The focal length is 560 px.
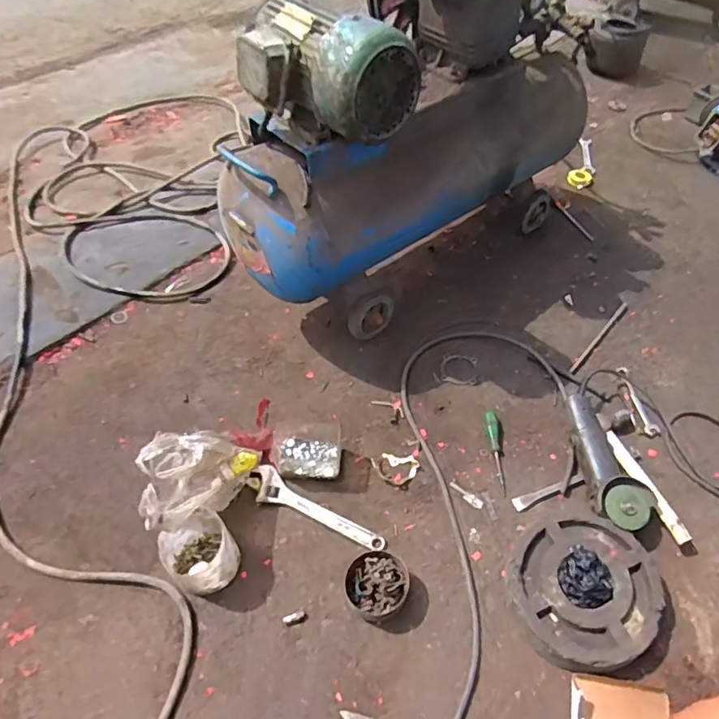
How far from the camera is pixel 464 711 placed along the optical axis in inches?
31.26

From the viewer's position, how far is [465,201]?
1.234 meters

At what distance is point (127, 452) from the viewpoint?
1127mm

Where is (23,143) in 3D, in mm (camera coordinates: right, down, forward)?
(-1051, -681, 1959)

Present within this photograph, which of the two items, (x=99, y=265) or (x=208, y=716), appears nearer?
(x=208, y=716)

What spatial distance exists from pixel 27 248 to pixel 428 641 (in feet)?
4.553

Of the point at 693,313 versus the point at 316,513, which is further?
the point at 693,313

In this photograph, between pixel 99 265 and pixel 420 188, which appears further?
pixel 99 265

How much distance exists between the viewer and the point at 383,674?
84.4 cm

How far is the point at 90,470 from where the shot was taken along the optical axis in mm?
1103

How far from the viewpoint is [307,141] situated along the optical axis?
1.007 metres

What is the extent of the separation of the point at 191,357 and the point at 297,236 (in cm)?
43.2

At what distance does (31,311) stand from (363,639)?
1.059 metres

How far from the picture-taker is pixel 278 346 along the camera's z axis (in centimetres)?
130.0

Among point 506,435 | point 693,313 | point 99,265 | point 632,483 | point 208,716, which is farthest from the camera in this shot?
point 99,265

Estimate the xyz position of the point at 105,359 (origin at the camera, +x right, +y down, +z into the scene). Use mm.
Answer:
(-546, 5, 1299)

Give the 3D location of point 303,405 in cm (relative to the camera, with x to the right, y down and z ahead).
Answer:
(-10.9, 9.8, 117.8)

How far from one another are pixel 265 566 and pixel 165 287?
77.9 centimetres

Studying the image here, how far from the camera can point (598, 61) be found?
241.0 centimetres

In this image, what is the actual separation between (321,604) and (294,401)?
16.66 inches

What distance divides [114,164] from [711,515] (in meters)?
1.862

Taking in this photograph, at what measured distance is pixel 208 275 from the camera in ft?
4.824

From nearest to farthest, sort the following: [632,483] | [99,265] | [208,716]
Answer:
[208,716] → [632,483] → [99,265]
